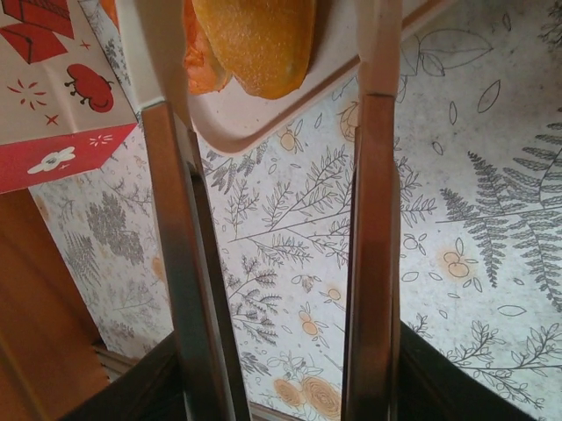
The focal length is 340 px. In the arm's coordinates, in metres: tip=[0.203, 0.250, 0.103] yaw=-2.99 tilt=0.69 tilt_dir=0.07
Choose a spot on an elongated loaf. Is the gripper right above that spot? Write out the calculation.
Elongated loaf: at (260, 39)
Spot straight below the gripper: (289, 328)
Offset right in the image: about -0.053 m
Offset up in the image: about 0.077 m
Image right, in the arm's axes = (cos(yaw), sin(yaw)) = (cos(-2.99), sin(-2.99)) = (-0.989, -0.151)
Image up, in the arm's axes = (-sin(yaw), cos(yaw)) = (0.151, -0.989)
Move = offset right * image right + offset up * image up = -0.053 * (-0.989, -0.151) + 0.077 * (0.151, -0.989) = (0.064, -0.068) m
New position = tip + move = (0.203, 0.250) + (0.064, -0.068) = (0.267, 0.182) m
Length of the move = sqrt(0.064^2 + (-0.068)^2) = 0.093 m
Lined up (within 0.02 m)? 0.093 >= 0.02, so no
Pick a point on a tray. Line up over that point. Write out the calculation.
Tray: at (231, 118)
Spot straight below the gripper: (289, 328)
Offset right in the image: about -0.115 m
Offset up in the image: about 0.037 m
Image right, in the arm's axes = (cos(yaw), sin(yaw)) = (cos(-2.99), sin(-2.99)) = (-0.989, -0.151)
Image up, in the arm's axes = (-sin(yaw), cos(yaw)) = (0.151, -0.989)
Move = offset right * image right + offset up * image up = -0.115 * (-0.989, -0.151) + 0.037 * (0.151, -0.989) = (0.119, -0.019) m
New position = tip + move = (0.203, 0.250) + (0.119, -0.019) = (0.322, 0.231) m
Length of the move = sqrt(0.119^2 + (-0.019)^2) = 0.121 m
Lined up before moving (within 0.02 m)? 0.121 >= 0.02, so no
